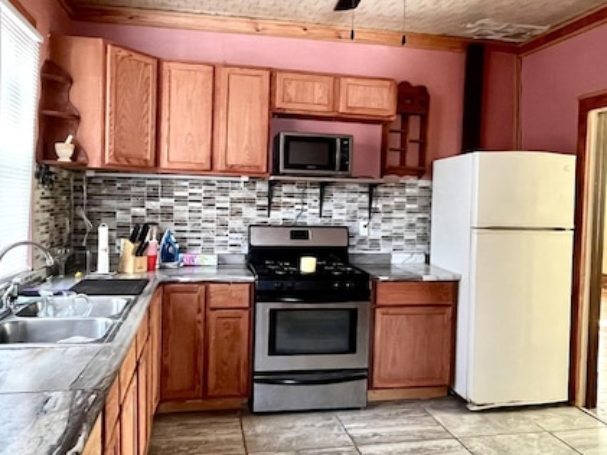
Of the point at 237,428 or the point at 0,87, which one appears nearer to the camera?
the point at 0,87

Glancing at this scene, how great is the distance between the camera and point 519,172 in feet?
10.7

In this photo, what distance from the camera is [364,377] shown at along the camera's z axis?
10.9ft

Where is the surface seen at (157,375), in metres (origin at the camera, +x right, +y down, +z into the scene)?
(-0.84, 0.85, 3.01)

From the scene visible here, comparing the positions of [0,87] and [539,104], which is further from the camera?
[539,104]

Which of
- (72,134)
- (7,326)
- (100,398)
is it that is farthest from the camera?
(72,134)

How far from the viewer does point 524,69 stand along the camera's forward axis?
406 cm

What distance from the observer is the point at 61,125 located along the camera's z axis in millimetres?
3040

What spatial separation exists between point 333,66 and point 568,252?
2102 mm

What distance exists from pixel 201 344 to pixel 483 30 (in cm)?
301

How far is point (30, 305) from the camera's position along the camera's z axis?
224 cm

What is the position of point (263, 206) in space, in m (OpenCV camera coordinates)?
(-0.30, -0.16, 3.80)

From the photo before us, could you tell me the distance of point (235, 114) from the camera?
341 centimetres

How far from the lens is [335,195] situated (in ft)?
12.8

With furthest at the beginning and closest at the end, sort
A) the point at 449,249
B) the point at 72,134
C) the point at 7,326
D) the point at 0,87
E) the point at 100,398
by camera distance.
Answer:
1. the point at 449,249
2. the point at 72,134
3. the point at 0,87
4. the point at 7,326
5. the point at 100,398

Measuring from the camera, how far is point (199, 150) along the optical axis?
11.1 ft

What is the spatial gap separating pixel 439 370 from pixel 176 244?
2.02m

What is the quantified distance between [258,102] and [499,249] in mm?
1840

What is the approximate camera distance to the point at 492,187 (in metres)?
3.24

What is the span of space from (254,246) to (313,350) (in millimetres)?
879

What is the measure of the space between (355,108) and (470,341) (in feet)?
5.73

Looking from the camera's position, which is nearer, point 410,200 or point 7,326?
point 7,326

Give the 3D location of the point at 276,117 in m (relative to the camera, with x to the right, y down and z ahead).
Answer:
(-0.20, -0.81, 3.73)
